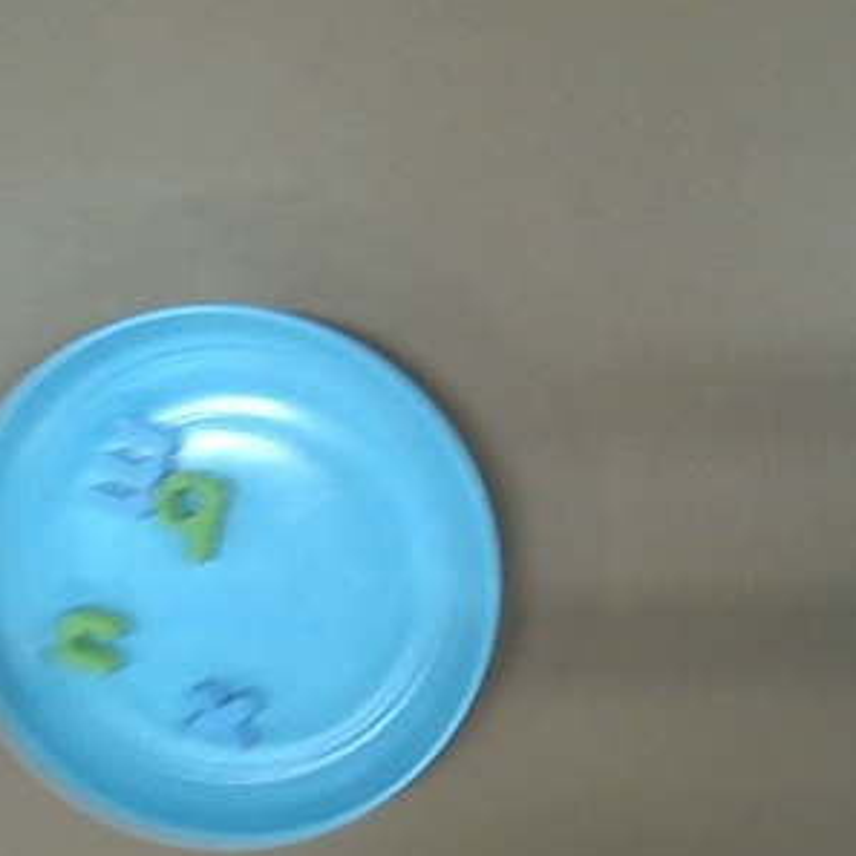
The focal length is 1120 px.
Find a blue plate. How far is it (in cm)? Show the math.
Location: (223, 566)
Endpoints: (221, 306), (221, 845)
Size in the image = 845 - 306 = 539 px
True size ≈ 19.9 cm
Depth = focal length · true size / size in the image = 1120 · 19.9 / 539 = 41.4 cm
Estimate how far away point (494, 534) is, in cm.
39.5
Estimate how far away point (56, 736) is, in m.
0.42
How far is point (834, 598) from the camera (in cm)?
42.1
